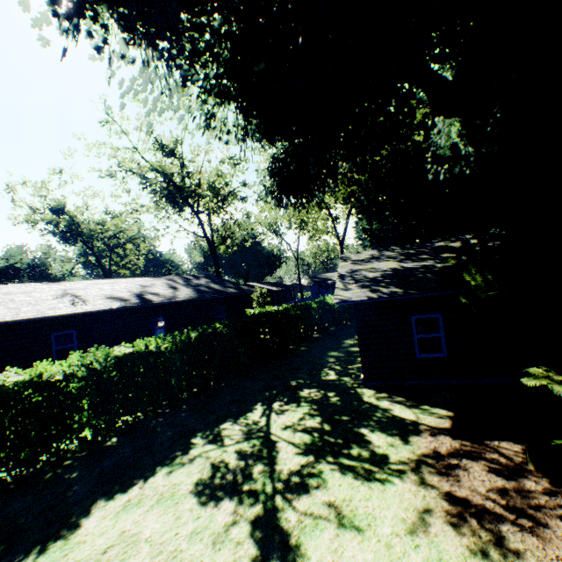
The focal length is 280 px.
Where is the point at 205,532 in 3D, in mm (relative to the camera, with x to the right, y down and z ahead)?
(-1394, 4672, 5219)

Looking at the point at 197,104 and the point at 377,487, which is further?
the point at 197,104

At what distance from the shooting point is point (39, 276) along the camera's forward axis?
63688 mm

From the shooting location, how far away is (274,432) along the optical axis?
8.59m

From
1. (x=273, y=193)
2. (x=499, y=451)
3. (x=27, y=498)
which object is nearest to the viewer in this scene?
(x=499, y=451)

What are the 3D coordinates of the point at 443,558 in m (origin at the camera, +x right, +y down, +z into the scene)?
(2.44, 4.15, 4.21)

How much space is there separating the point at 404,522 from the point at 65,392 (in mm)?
9102

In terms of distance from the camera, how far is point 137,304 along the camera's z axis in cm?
1667

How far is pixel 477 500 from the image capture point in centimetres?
515

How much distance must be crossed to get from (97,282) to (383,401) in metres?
20.1

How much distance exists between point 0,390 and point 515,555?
1089cm

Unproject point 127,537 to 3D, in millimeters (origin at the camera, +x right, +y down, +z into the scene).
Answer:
(-2903, 4867, 5324)

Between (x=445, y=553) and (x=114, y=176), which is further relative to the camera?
(x=114, y=176)

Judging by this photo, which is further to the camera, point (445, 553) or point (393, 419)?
point (393, 419)

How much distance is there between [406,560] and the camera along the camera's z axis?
424 centimetres

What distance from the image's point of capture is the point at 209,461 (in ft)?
24.6

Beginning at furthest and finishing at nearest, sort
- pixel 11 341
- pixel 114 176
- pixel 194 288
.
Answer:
1. pixel 114 176
2. pixel 194 288
3. pixel 11 341

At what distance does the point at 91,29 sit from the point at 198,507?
1354 centimetres

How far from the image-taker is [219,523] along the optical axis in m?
5.38

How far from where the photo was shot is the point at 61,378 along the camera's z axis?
8398mm

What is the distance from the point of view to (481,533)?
4516 millimetres

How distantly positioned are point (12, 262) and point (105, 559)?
270 feet

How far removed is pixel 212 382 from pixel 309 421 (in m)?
5.93
